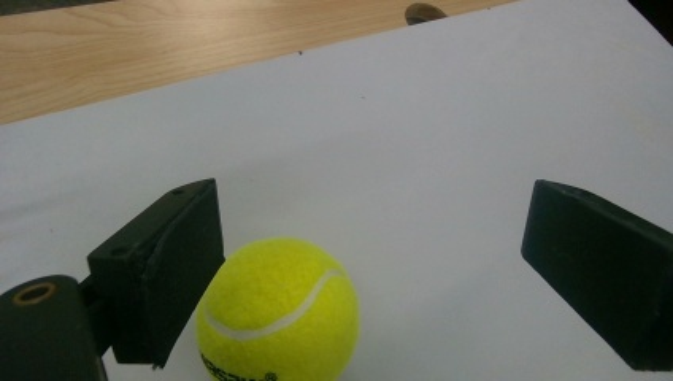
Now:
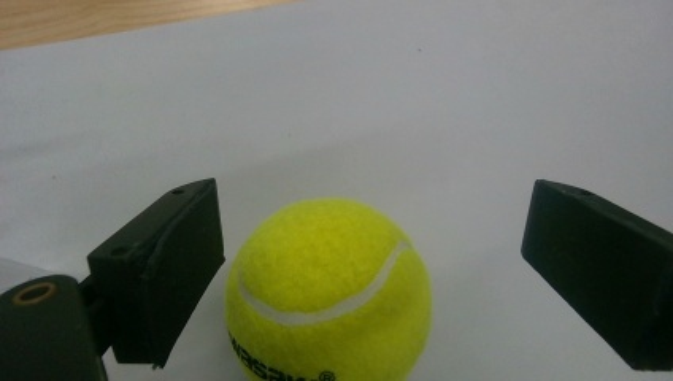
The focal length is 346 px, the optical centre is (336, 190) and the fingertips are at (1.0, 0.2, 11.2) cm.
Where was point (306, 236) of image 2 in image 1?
[253, 272]
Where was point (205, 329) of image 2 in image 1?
[181, 348]
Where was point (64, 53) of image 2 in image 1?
[56, 121]
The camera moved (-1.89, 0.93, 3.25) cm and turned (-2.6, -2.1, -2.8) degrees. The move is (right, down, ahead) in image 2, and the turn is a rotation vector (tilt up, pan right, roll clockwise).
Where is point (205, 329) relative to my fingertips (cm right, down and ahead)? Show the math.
Same point in image 1: (181, 348)
Lens distortion: small
Without the rotation = (181, 348) rotated by (2.6, 2.1, 2.8) degrees = (192, 320)
Shift in x = 192 − 205 = -13 px
Pixels from centre = 192 − 336 = -144 px
Depth = (focal length × move right − pixels from centre × move ahead) ÷ shift = (346 × (-1.89) − (-144) × 3.25) ÷ (-13) = (-653.94 − (-468)) ÷ (-13) = -185.94 ÷ (-13) = 14.3 cm
Right of the camera = (x − centre x) × depth ÷ focal length = (205 − 336) × 14.3 ÷ 346 = -5.4 cm
Down from the camera = (y − centre y) × depth ÷ focal length = (329 − 190) × 14.3 ÷ 346 = 5.7 cm
Offset = (right, down, depth) − fingertips = (-5.4, 5.7, 14.3) − (1.0, 0.2, 11.2) = (-6.4, 5.5, 3.1) cm
Is that point where the fingertips would close? no
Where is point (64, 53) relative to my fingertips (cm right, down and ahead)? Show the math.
Same point in image 1: (56, 121)
Lens distortion: small
Without the rotation = (56, 121) rotated by (2.6, 2.1, 2.8) degrees = (77, 94)
Shift in y = 94 − 53 = 41 px
Pixels from centre = 94 − 190 = -96 px
Depth = (focal length × move down − pixels from centre × move ahead) ÷ shift = (346 × 0.93 − (-96) × 3.25) ÷ 41 = (321.78 − (-312)) ÷ 41 = 633.78 ÷ 41 = 15.5 cm
Right of the camera ≈ -12.4 cm
Down from the camera ≈ -6.2 cm
Offset = (right, down, depth) − fingertips = (-12.4, -6.2, 15.5) − (1.0, 0.2, 11.2) = (-13.4, -6.4, 4.3) cm
Is that point where the fingertips would close? no
